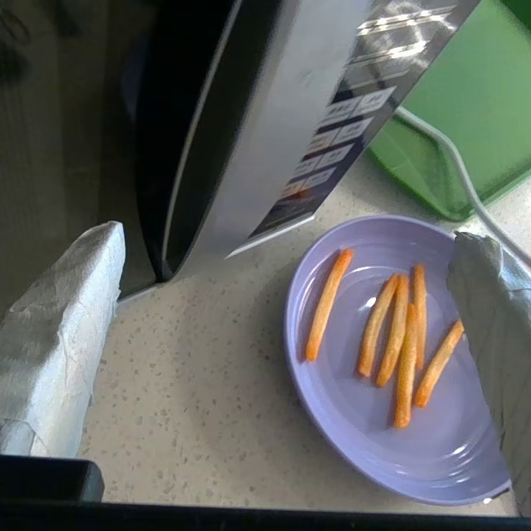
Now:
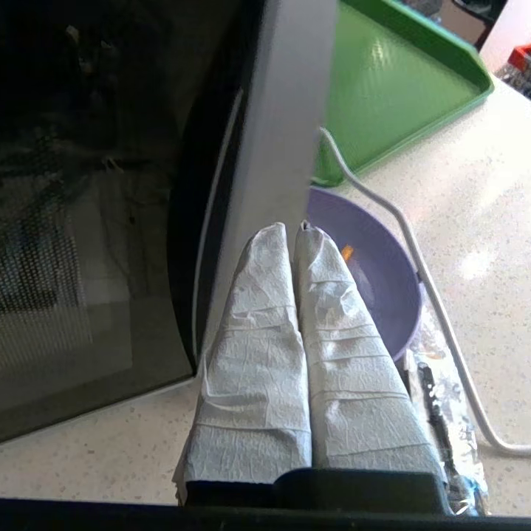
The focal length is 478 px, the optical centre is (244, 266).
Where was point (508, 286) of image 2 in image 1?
out of view
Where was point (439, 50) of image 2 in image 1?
out of view
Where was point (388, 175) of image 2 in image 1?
[511, 208]
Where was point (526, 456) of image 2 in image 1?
out of view
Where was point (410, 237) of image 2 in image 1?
out of view
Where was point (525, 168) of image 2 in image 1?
out of view
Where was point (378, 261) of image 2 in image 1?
hidden
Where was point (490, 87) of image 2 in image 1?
out of view
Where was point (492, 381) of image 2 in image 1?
out of view
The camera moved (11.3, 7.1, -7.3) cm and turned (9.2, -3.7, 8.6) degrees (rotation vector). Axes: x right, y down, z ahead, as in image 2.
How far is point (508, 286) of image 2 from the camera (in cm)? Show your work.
In image 1: out of view, so can't triangulate
Estimated depth ≈ 42.9 cm
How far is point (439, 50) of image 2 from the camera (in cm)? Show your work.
In image 1: out of view, so can't triangulate
Estimated depth ≈ 62.8 cm
